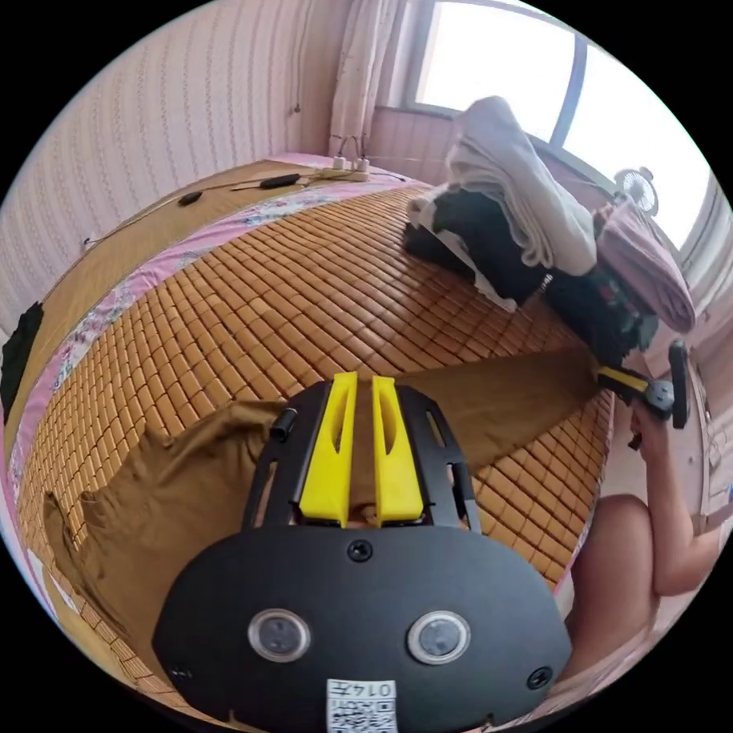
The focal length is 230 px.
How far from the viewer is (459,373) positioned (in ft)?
0.87

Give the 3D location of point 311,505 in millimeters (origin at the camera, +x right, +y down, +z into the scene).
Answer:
(-17, 42, 59)

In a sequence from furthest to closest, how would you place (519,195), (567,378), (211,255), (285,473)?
(211,255)
(567,378)
(519,195)
(285,473)

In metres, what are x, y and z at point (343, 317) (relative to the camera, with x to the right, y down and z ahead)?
(-0.031, -0.066, 0.299)

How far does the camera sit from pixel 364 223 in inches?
17.86

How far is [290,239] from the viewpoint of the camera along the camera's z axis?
15.91 inches

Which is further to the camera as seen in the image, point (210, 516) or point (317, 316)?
point (317, 316)

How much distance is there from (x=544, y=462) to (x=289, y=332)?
1.198ft

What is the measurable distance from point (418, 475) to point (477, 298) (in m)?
0.36

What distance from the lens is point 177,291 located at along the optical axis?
308 millimetres

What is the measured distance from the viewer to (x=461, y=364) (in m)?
0.27

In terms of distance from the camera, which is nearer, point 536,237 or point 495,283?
point 536,237

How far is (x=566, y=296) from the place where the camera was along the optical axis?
33.9 cm

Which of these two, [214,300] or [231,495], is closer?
[231,495]

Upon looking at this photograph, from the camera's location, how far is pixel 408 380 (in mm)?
255

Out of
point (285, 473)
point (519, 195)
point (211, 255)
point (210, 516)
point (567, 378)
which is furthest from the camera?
point (211, 255)

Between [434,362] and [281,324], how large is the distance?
20.4 cm

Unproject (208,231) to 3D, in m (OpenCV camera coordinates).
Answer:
(-0.398, -0.344, 0.427)

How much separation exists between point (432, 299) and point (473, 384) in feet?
0.50

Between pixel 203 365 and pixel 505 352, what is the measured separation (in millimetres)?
413

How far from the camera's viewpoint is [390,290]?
33.8 cm

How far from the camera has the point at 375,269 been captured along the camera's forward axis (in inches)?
14.31

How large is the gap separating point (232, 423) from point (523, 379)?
36.4 centimetres
